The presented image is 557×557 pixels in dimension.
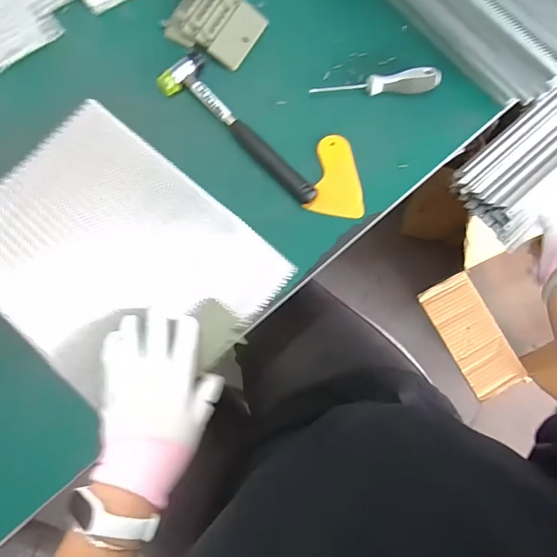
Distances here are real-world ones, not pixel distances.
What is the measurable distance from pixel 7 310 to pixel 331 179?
396 millimetres

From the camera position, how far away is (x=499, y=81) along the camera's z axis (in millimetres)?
477

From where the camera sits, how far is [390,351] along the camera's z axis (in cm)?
61.0

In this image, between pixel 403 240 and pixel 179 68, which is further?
pixel 403 240

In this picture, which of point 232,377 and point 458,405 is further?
point 458,405

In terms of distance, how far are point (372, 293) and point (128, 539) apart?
100.4 cm

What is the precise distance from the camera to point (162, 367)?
40.1cm

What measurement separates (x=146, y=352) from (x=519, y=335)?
0.935 meters

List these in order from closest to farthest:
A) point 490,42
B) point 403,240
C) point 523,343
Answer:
point 490,42 < point 523,343 < point 403,240

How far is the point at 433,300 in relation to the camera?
2.622 feet

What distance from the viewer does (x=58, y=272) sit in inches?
18.15

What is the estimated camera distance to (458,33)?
48.2 centimetres

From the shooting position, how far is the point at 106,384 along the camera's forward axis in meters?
0.396

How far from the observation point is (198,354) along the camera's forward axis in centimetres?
42.3

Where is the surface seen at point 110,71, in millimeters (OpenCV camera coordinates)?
(-223, -276, 535)

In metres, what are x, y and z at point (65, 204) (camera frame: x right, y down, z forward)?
(-0.251, -0.087, 0.472)

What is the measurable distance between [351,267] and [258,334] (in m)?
0.699

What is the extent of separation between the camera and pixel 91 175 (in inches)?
18.90

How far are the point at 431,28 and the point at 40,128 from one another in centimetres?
52.0

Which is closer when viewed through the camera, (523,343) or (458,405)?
(523,343)

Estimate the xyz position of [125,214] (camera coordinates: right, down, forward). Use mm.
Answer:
(-184, -76, 481)

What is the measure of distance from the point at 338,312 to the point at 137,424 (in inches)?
13.59

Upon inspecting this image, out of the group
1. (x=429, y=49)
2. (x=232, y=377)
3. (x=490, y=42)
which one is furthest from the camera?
(x=232, y=377)
